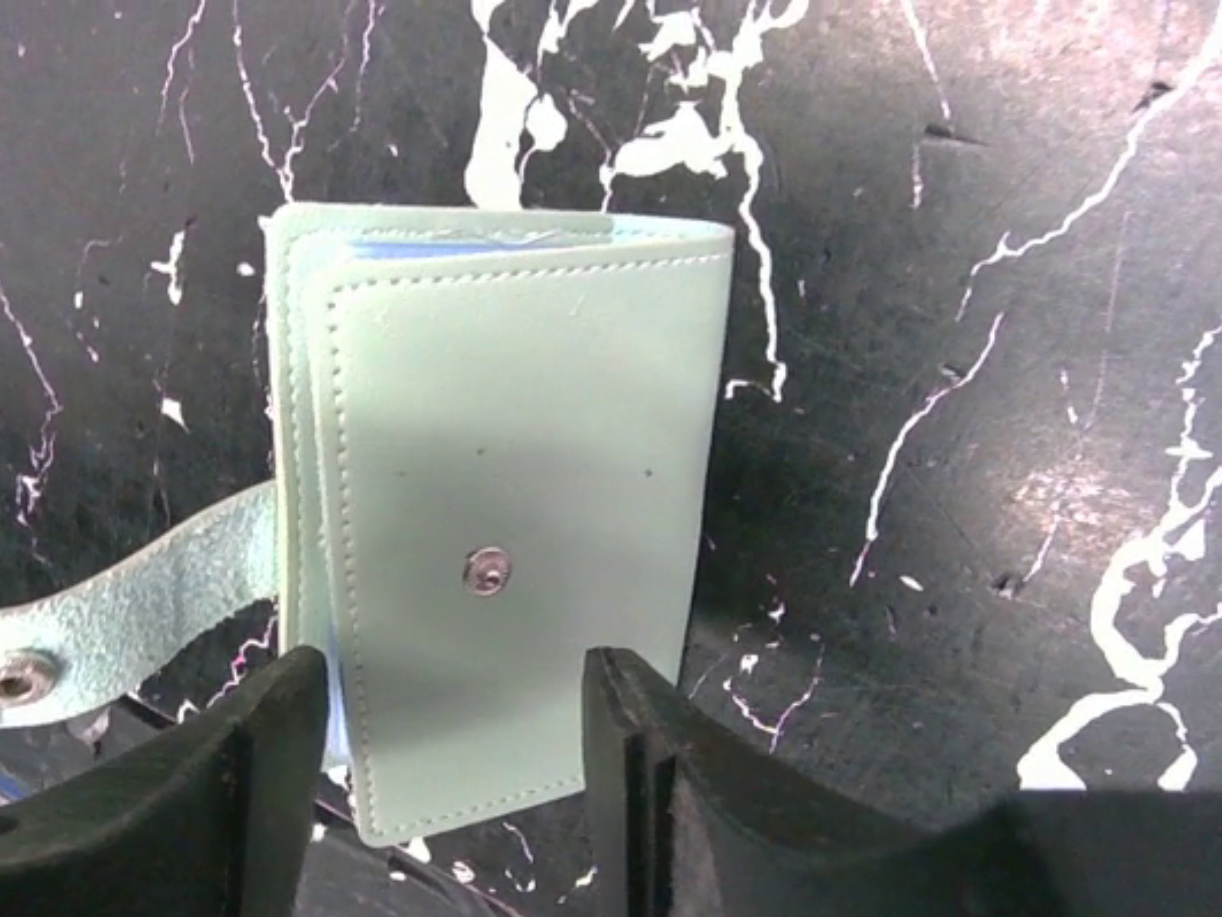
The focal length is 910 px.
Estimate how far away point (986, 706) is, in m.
0.17
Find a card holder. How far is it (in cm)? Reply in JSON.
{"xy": [497, 380], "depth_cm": 13.4}
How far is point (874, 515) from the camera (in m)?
0.17
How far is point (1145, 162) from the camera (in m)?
0.13
